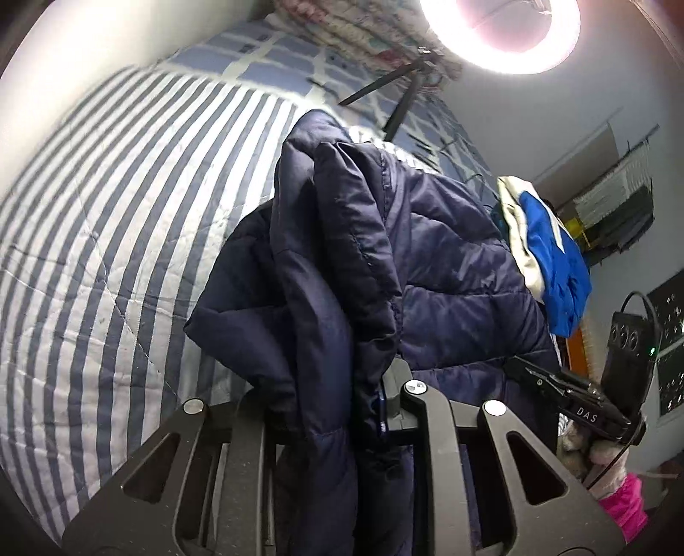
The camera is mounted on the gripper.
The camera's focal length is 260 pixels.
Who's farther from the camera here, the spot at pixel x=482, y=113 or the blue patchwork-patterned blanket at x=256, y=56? spot at pixel x=482, y=113
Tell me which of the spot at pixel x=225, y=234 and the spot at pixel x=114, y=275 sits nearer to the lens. spot at pixel x=114, y=275
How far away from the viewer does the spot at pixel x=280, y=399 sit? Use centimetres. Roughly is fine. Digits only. 7
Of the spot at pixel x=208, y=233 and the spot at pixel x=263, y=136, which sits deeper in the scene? spot at pixel x=263, y=136
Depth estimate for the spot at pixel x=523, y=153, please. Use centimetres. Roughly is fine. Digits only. 144
